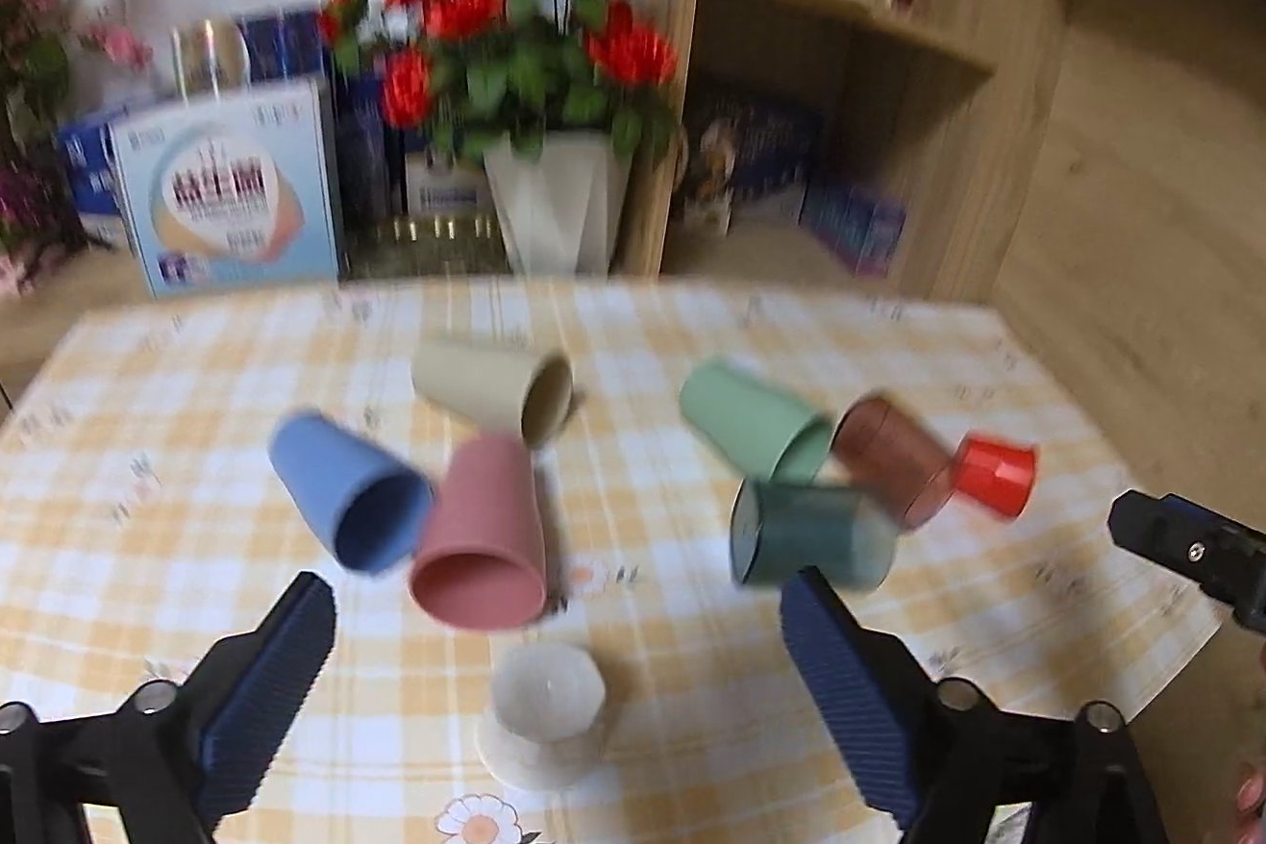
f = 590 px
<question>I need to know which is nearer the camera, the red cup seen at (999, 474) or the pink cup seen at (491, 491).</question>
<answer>The pink cup.</answer>
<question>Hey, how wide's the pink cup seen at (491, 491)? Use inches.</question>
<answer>2.4 inches.</answer>
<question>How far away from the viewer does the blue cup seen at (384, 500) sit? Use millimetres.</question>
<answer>369 millimetres.</answer>
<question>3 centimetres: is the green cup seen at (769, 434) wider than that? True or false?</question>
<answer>True.</answer>
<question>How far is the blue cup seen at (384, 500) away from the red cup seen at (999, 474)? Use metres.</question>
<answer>0.459 metres.</answer>
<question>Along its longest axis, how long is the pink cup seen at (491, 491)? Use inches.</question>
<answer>4.4 inches.</answer>
